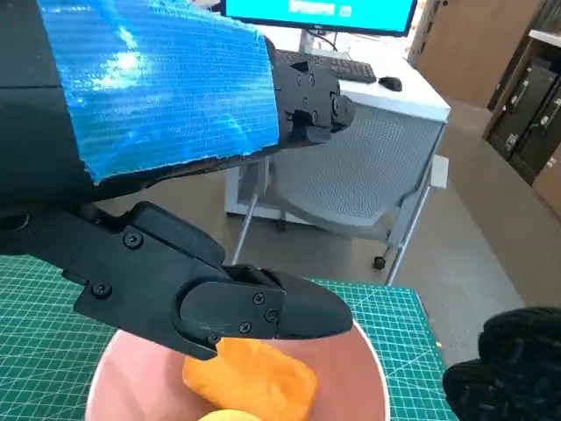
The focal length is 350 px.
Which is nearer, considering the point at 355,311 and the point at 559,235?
the point at 355,311

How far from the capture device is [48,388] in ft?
0.965

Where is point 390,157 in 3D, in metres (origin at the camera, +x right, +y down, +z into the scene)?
(0.280, -0.139, 0.862)

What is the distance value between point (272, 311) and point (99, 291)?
0.050 metres

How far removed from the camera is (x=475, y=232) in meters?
2.057

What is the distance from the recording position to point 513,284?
1.718 m

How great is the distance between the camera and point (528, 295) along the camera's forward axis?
1673 mm

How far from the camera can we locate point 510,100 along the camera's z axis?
314.9cm

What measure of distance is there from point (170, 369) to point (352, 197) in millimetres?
771

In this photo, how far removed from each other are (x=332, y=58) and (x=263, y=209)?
0.843m

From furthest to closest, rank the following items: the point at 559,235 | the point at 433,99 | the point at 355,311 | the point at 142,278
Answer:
the point at 559,235, the point at 433,99, the point at 355,311, the point at 142,278

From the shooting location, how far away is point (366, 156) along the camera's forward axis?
0.874 metres

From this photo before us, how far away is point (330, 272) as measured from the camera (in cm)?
164.6

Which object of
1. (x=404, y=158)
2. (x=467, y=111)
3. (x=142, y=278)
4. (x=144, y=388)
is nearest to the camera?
(x=142, y=278)

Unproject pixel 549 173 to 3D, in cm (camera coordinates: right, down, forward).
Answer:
(190.8, -27.9, 240.4)

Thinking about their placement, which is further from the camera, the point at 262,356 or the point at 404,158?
the point at 404,158

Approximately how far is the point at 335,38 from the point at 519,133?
8.026ft

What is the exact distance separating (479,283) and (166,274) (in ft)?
6.331

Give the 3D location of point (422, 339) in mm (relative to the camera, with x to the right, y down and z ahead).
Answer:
(167, 148, 397)

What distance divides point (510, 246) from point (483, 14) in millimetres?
2576

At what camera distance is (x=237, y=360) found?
0.919 ft

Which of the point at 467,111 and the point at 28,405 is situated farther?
the point at 467,111

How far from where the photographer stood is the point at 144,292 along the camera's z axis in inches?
3.30
